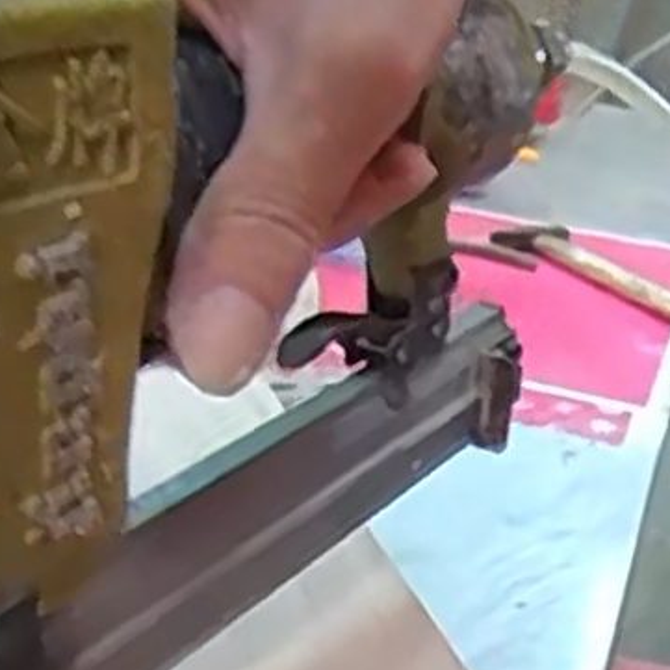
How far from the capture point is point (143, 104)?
0.558ft

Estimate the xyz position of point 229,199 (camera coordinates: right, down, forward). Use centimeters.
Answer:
(-1.8, -2.2, 20.4)

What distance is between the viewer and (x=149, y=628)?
0.23m

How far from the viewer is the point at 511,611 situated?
48.8 cm

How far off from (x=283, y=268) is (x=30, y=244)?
0.06 m

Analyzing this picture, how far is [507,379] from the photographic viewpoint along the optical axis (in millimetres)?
347

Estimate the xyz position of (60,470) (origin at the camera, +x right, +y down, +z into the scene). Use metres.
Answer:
(-0.040, 0.020, 0.174)

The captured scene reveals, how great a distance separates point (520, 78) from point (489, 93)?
0.55 inches

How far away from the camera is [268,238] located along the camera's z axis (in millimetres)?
204

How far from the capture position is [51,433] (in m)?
0.17

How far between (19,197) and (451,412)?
0.638 ft

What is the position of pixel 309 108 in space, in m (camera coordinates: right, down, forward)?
(-0.004, -0.036, 0.202)

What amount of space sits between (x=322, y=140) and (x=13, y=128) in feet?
0.21

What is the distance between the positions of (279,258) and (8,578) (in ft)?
0.23

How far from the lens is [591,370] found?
3.453 ft

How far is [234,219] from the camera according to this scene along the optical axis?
203mm

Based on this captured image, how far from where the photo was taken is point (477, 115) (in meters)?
0.27

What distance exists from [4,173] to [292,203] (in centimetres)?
6.2
